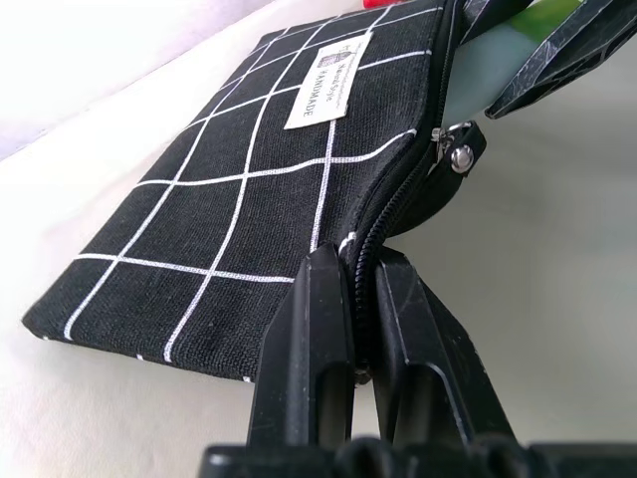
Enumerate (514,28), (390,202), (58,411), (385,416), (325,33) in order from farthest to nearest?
(325,33) → (514,28) → (58,411) → (390,202) → (385,416)

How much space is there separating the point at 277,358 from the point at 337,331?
0.011 m

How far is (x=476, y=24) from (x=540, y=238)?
0.287 feet

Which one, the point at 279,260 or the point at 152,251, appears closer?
the point at 279,260

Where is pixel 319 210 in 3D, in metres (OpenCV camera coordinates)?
(0.000, -0.009, 0.117)

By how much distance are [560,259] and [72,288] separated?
18.6 centimetres

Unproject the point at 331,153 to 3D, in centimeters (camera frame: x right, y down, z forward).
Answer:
(0.4, -2.8, 12.7)

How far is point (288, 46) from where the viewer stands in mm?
214

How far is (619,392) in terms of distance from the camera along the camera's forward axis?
0.405ft

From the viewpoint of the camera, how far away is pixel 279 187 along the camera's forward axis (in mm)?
132

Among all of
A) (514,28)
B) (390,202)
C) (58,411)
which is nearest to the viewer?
(390,202)

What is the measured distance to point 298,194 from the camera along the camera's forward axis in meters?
0.126

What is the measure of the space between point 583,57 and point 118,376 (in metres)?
0.177

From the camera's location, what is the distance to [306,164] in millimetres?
131

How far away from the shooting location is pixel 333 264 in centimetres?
8.0

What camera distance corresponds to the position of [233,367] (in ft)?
0.354

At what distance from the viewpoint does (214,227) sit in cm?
13.8

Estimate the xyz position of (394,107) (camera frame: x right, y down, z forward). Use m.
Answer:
(0.024, -0.042, 0.124)

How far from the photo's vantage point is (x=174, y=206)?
0.153m

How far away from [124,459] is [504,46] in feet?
0.594

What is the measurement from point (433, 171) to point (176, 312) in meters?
0.088

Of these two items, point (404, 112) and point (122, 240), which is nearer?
point (404, 112)

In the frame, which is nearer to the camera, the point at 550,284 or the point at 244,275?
the point at 244,275
